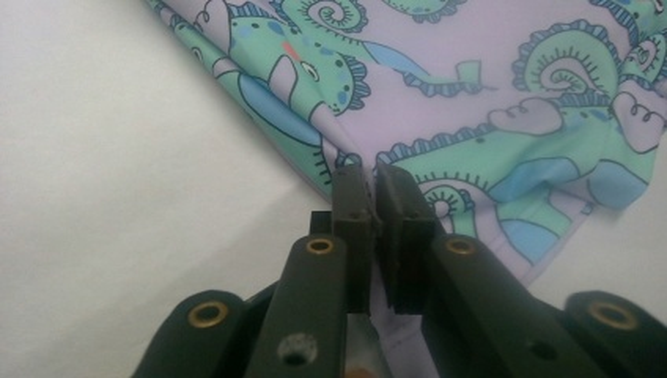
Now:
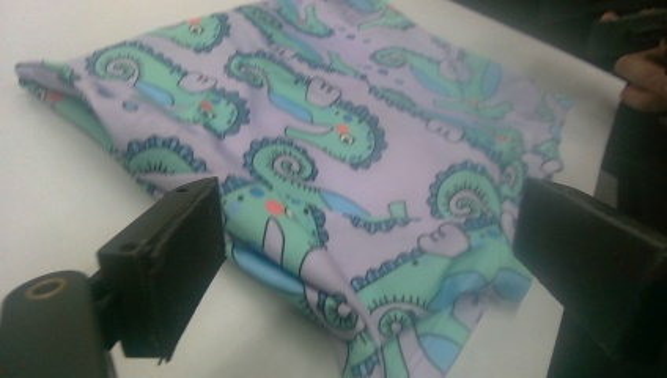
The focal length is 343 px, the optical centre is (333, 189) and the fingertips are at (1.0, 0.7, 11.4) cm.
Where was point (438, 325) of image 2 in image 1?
[526, 211]
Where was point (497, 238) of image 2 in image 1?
[606, 121]
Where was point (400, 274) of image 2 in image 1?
[457, 150]
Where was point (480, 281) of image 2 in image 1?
[571, 170]
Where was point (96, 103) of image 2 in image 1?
out of view
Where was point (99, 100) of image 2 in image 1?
out of view
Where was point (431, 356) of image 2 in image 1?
[515, 244]
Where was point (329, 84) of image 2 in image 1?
out of view
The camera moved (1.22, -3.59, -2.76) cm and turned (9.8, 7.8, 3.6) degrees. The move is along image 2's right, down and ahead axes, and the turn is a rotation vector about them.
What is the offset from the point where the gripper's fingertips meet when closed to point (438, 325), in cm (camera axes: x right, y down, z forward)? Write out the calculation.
Match in image 1: (526, 211)
Lens distortion: small
With the camera's turn undone = (526, 211) rotated by (-9.8, -7.8, -3.6) degrees = (475, 257)
Parallax in y = 257 - 325 = -68 px
Pixels from centre = 257 - 189 = 68 px
Depth = (focal length * move down - pixels from centre * move ahead) / parallax = (343 * (-3.59) - 68 * (-2.76)) / (-68) = (-1231.37 - (-187.68)) / (-68) = -1043.69 / (-68) = 15.3 cm
Right of the camera = (x - centre x) * depth / focal length = (438 - 333) * 15.3 / 343 = 4.7 cm
Down from the camera = (y - centre y) * depth / focal length = (325 - 189) * 15.3 / 343 = 6.1 cm
Offset = (right, down, depth) - fingertips = (4.7, 6.1, 15.3) - (1.0, 0.7, 11.4) = (3.7, 5.4, 3.9) cm
Is that point where the fingertips would close? no
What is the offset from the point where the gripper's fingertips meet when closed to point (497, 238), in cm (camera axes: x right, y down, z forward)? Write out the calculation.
Match in image 1: (606, 121)
Lens distortion: small
With the camera's turn undone = (606, 121) rotated by (-9.8, -7.8, -3.6) degrees = (530, 170)
Parallax in y = 170 - 238 = -68 px
Pixels from centre = 170 - 189 = -19 px
Depth = (focal length * move down - pixels from centre * move ahead) / parallax = (343 * (-3.59) - (-19) * (-2.76)) / (-68) = (-1231.37 - 52.44) / (-68) = -1283.81 / (-68) = 18.9 cm
Right of the camera = (x - centre x) * depth / focal length = (497 - 333) * 18.9 / 343 = 9.0 cm
Down from the camera = (y - centre y) * depth / focal length = (238 - 189) * 18.9 / 343 = 2.7 cm
Offset = (right, down, depth) - fingertips = (9.0, 2.7, 18.9) - (1.0, 0.7, 11.4) = (8.0, 2.0, 7.5) cm
Is that point where the fingertips would close? no
